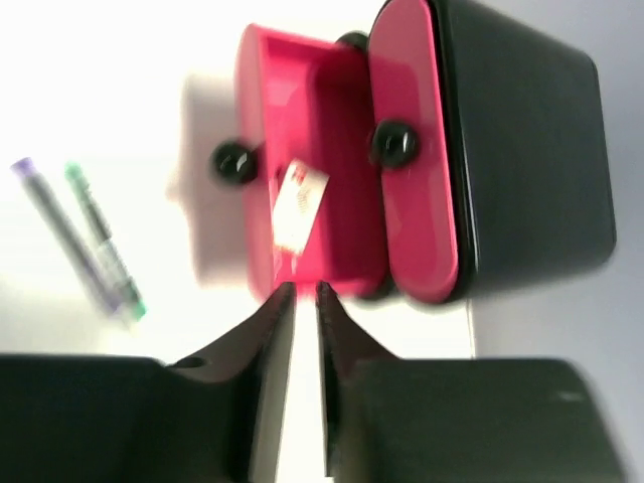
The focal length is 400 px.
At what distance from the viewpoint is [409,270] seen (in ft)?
0.753

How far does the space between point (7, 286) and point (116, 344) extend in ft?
0.243

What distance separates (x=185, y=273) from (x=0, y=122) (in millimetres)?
150

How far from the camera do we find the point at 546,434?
30mm

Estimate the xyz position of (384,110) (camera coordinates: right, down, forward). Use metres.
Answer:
(0.038, -0.084, 0.241)

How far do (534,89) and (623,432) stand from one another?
345mm

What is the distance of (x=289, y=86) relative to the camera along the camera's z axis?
0.925ft

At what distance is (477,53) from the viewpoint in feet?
0.734

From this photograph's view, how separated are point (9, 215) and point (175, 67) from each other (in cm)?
16.0

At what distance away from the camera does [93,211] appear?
0.269 metres

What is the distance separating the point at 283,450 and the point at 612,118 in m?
0.431

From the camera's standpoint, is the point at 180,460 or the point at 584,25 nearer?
the point at 180,460

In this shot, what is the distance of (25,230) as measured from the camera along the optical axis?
248 millimetres

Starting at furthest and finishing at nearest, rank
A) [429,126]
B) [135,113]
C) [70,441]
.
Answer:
[135,113], [429,126], [70,441]

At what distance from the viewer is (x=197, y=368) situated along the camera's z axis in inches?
2.78

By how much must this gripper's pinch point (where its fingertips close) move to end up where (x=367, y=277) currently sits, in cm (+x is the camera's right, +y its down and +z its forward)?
(3.8, 0.4, 12.2)

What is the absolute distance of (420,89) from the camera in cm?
22.0

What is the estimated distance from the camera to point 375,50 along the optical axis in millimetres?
246

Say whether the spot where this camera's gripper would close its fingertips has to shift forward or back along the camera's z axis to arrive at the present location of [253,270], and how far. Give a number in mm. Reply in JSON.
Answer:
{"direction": "forward", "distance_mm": 98}

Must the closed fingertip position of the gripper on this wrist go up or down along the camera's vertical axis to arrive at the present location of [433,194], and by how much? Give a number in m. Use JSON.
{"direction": "up", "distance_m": 0.045}

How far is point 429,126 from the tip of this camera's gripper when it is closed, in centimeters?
12.4

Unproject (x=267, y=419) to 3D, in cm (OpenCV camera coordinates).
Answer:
(-1.2, 3.7, 8.4)

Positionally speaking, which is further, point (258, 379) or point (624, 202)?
point (624, 202)

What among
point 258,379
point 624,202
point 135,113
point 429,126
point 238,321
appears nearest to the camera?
point 258,379

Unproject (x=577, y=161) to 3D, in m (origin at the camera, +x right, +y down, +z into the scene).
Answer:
(0.182, -0.062, 0.279)

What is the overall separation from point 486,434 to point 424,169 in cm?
20.2

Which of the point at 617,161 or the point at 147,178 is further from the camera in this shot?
the point at 617,161
